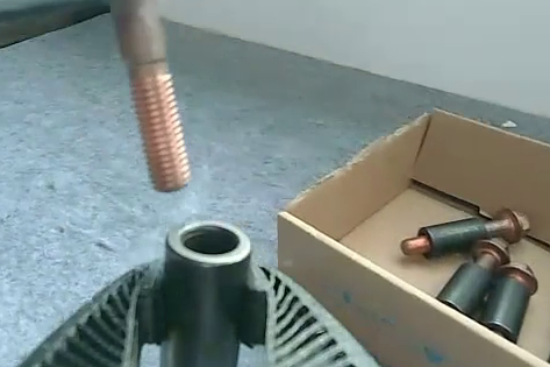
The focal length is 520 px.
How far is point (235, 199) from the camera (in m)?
0.363
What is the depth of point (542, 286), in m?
0.279
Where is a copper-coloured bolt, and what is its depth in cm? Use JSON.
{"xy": [445, 238], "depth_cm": 29.1}
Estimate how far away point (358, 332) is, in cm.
25.3
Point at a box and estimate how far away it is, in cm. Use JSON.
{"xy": [448, 167], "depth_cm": 33.7}
